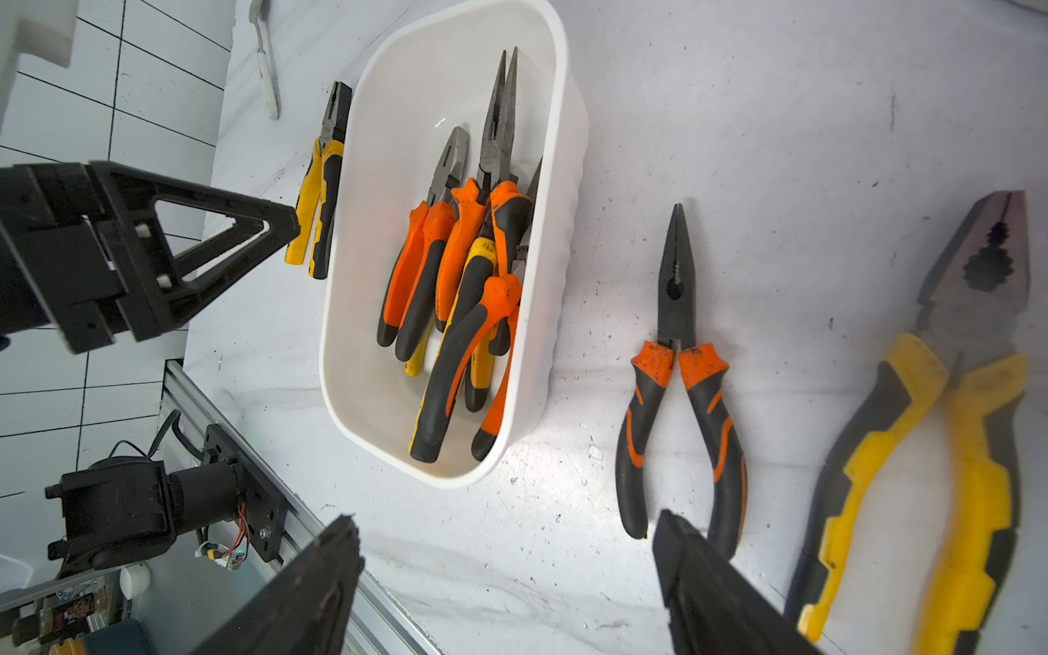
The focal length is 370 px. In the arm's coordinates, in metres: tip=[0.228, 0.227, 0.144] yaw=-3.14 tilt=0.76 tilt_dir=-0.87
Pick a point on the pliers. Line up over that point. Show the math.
Pliers: pixel (704, 367)
Spot straight below the gripper: (623, 451)
Error right in the picture ≈ 0.038 m
Error up in the picture ≈ 0.041 m
Picture right, in the arm's axes = (cos(yaw), sin(yaw)) = (cos(-3.14), sin(-3.14)) = (-1.000, -0.002)
Picture up, in the arm's axes = (-sin(yaw), cos(yaw)) = (0.002, -1.000)
Move = error right * picture right + error up * picture up = 0.038 * (-1.000, -0.002) + 0.041 * (0.002, -1.000) = (-0.038, -0.041) m
Goal = tip + move = (0.228, 0.227) + (-0.038, -0.041) = (0.190, 0.186) m
Distance to move = sqrt((-0.038)^2 + (-0.041)^2) = 0.056 m
Lined up already (within 0.02 m)? 0.056 >= 0.02, so no
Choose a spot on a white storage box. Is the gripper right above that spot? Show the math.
White storage box: pixel (423, 89)
Spot straight below the gripper: (623, 451)
Error right in the picture ≈ -0.129 m
Error up in the picture ≈ 0.219 m
Picture right, in the arm's axes = (cos(yaw), sin(yaw)) = (cos(-3.14), sin(-3.14)) = (-1.000, -0.002)
Picture up, in the arm's axes = (-sin(yaw), cos(yaw)) = (0.002, -1.000)
Move = error right * picture right + error up * picture up = -0.129 * (-1.000, -0.002) + 0.219 * (0.002, -1.000) = (0.129, -0.219) m
Goal = tip + move = (0.228, 0.227) + (0.129, -0.219) = (0.357, 0.008) m
Distance to move = sqrt(0.129^2 + (-0.219)^2) = 0.254 m
Lined up (within 0.02 m)? 0.254 >= 0.02, so no
